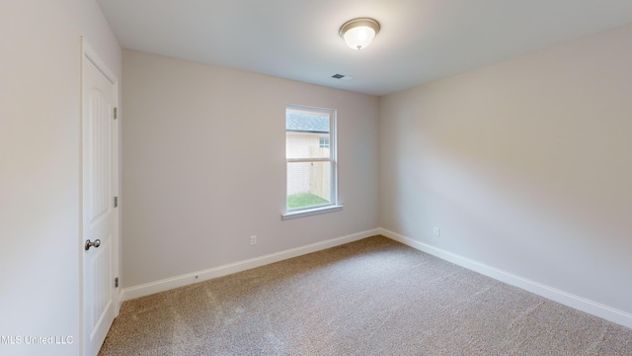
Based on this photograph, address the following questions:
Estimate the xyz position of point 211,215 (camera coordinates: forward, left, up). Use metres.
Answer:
(2.81, 1.22, -0.43)

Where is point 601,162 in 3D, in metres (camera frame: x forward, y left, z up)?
(2.12, -2.52, 0.14)

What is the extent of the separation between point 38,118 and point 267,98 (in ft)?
7.62

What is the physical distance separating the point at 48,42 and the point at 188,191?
177 cm

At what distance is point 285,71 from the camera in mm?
2988

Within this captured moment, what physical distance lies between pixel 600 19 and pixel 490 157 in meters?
1.41

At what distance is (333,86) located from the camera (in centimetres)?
364

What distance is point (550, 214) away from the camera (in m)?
2.42

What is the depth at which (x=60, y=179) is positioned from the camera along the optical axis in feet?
3.94

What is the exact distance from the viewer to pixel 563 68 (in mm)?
2291

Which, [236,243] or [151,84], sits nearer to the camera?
[151,84]

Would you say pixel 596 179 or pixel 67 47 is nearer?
pixel 67 47

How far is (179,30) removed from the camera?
2.04 metres

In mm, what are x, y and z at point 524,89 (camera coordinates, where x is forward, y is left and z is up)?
(2537, -2204, 933)

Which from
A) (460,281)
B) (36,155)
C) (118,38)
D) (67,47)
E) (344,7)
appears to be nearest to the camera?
(36,155)

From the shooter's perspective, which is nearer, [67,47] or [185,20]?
[67,47]

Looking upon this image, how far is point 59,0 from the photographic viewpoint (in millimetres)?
1176

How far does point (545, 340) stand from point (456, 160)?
200 cm

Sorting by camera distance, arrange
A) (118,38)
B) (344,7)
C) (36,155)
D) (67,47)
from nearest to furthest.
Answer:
(36,155) → (67,47) → (344,7) → (118,38)

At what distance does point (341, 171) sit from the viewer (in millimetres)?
3889

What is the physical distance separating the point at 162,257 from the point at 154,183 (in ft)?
2.60

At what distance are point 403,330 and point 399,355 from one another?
0.27 m

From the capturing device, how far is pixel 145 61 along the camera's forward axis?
7.93 feet
